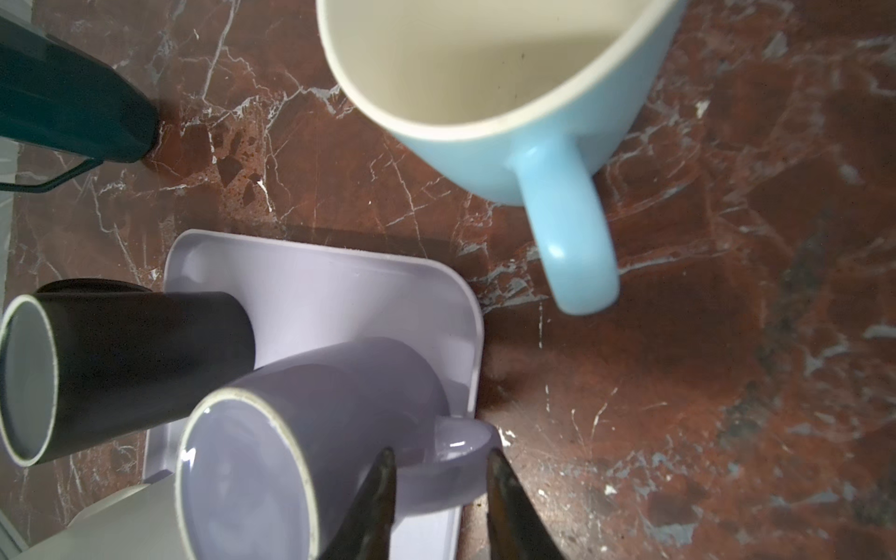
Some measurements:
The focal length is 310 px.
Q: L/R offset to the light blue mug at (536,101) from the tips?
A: 1.7 cm right
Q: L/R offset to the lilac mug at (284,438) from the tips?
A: 4.8 cm left
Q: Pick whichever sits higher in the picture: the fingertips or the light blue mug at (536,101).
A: the light blue mug at (536,101)
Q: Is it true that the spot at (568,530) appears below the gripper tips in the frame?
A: yes
